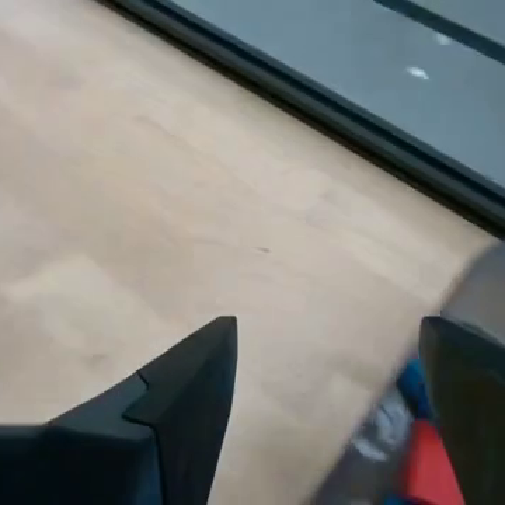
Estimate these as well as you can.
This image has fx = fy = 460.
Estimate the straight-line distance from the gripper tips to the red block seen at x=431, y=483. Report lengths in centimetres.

15.0 centimetres in a straight line.

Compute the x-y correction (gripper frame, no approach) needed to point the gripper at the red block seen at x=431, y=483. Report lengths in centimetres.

Go 5.8 centimetres to the right and 12.1 centimetres down.

